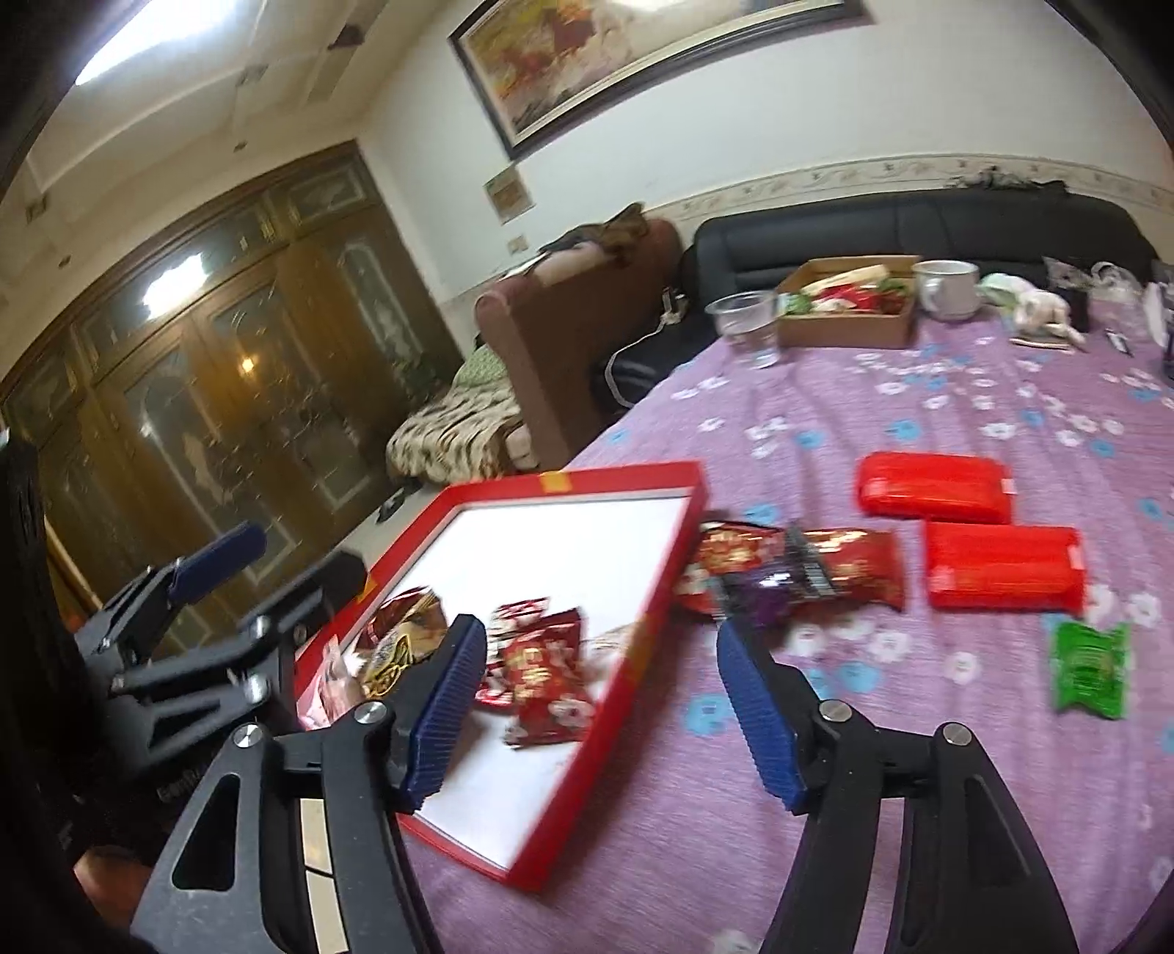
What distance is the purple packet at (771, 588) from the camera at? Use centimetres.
20.3

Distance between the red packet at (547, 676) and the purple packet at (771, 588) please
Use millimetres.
113

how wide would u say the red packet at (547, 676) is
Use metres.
0.038

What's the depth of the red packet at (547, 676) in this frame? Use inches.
7.7

